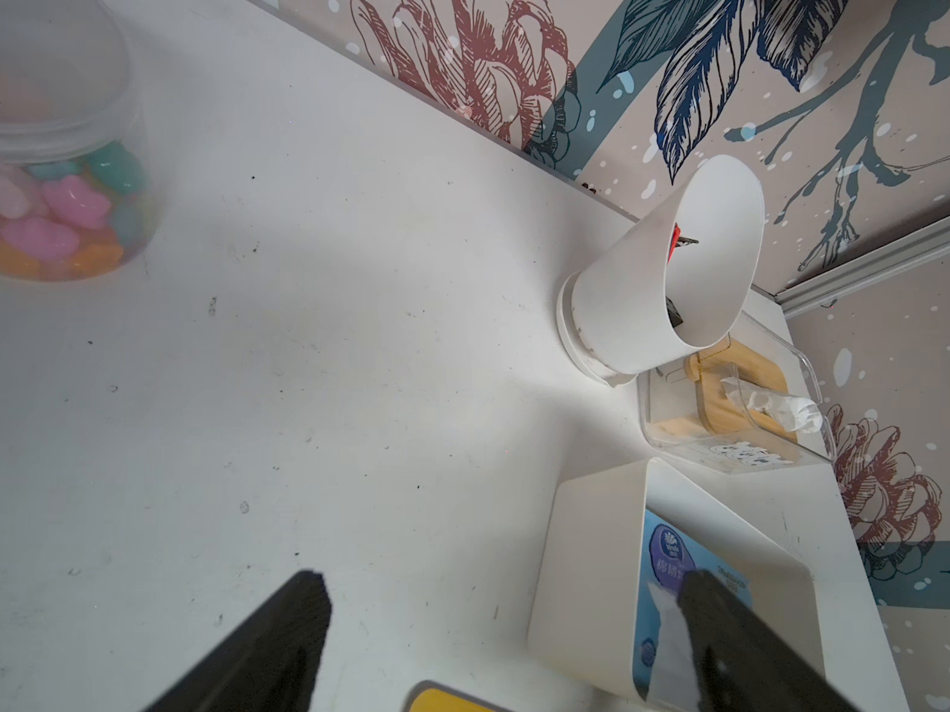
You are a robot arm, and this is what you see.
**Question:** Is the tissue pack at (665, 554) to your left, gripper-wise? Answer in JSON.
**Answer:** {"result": false}

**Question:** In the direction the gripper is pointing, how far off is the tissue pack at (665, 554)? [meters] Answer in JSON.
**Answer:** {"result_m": 0.137}

